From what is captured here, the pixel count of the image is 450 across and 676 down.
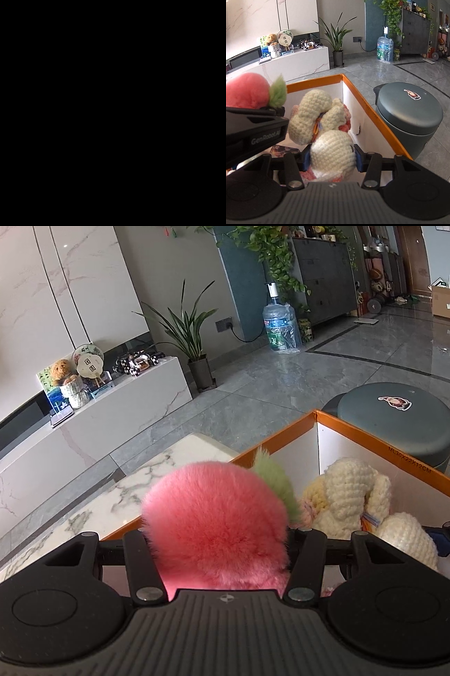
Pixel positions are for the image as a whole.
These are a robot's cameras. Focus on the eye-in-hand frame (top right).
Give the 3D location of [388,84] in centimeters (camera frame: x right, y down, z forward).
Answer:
(18.8, -10.2, 44.8)

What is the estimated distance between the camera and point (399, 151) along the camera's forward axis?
11.4 centimetres

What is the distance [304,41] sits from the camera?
56.81 inches

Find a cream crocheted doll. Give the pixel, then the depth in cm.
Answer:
(332, 151), 10.1 cm

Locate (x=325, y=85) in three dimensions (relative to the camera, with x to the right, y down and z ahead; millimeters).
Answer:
(-22, -48, 235)

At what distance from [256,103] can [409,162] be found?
0.14m

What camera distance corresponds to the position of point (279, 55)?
1.30 metres

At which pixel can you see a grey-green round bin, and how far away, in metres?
(409, 112), 0.330 metres

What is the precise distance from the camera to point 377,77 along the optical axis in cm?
144.3

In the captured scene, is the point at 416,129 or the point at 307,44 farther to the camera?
the point at 307,44

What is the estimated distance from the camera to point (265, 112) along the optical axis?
4.59 inches

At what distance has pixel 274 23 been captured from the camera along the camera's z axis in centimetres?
116.3

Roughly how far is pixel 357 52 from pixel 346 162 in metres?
2.17

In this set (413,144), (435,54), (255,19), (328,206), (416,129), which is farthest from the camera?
(435,54)

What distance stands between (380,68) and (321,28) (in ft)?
3.23

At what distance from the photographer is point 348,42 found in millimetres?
1804

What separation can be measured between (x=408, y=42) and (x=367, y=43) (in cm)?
81.0

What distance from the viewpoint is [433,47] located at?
240.8 cm

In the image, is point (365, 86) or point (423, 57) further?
point (423, 57)
